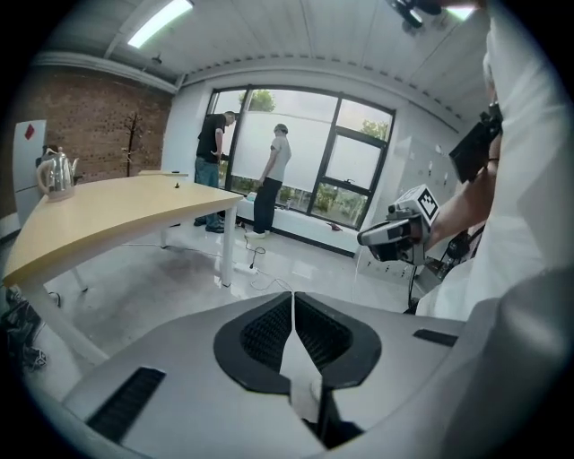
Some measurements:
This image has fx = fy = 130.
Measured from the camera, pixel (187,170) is 1.96 meters away.
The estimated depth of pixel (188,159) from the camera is 1.89 meters.
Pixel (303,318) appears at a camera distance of 0.09 meters.
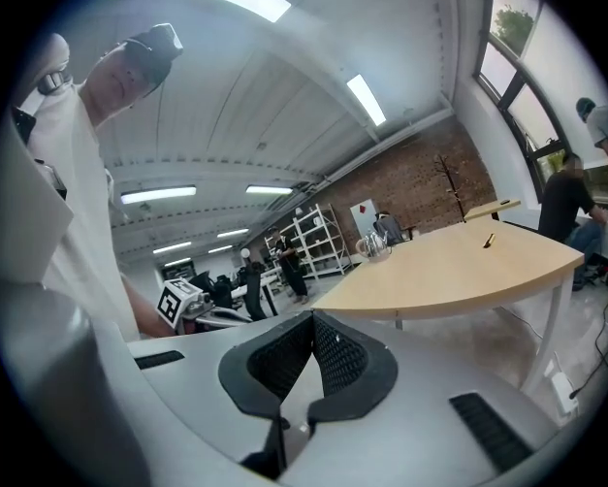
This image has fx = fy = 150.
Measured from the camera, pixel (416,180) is 2.19 meters away.
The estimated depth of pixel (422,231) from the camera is 2.34 meters.
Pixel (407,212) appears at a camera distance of 2.46 meters.
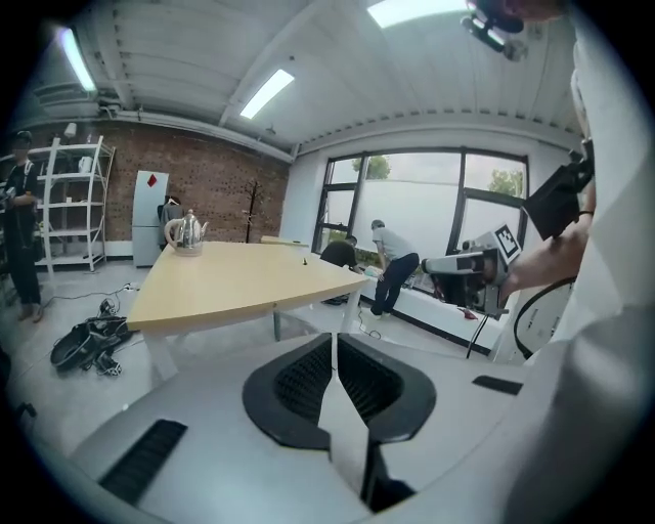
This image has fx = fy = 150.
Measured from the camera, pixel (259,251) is 1.02 meters away.
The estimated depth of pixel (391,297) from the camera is 1.57 meters.
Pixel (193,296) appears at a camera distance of 0.35 meters.
